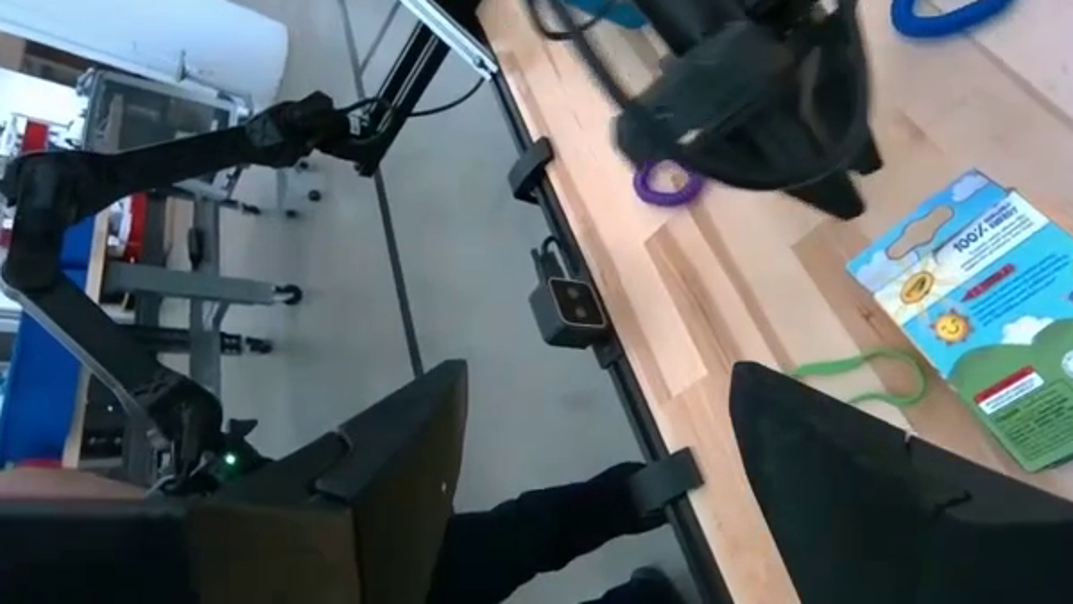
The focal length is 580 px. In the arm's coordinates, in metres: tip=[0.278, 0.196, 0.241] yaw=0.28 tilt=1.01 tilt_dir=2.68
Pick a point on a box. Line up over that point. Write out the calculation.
Box: pixel (993, 287)
Where the gripper would land: (960, 411)
Gap right in the image ≈ 0.020 m
Gap up in the image ≈ 0.051 m
Image right, in the arm's axes = (cos(yaw), sin(yaw)) = (cos(0.28), sin(0.28)) = (0.961, 0.276)
Image up, in the arm's axes = (-sin(yaw), cos(yaw)) = (-0.276, 0.961)
Move = gap right × image right + gap up × image up = 0.020 × (0.961, 0.276) + 0.051 × (-0.276, 0.961) = (0.005, 0.055) m
Target = tip + move = (0.278, 0.196) + (0.005, 0.055) = (0.283, 0.251) m
Distance to move = √(0.005² + 0.055²) = 0.055 m
Lined up already (within 0.02 m)? 0.055 ≥ 0.02, so no
